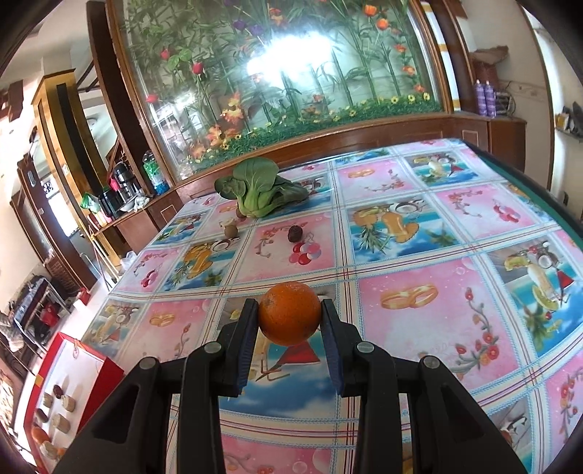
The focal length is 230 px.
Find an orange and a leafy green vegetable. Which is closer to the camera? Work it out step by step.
Orange: pixel (290, 310), depth ≈ 10.2 cm
Leafy green vegetable: pixel (259, 191), depth ≈ 35.3 cm
Comparison: 10.2 < 35.3
Answer: orange
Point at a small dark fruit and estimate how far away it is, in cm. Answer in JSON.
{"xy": [294, 234], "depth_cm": 27.7}
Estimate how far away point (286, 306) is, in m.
0.103
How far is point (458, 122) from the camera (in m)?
0.819
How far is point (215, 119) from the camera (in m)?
1.065
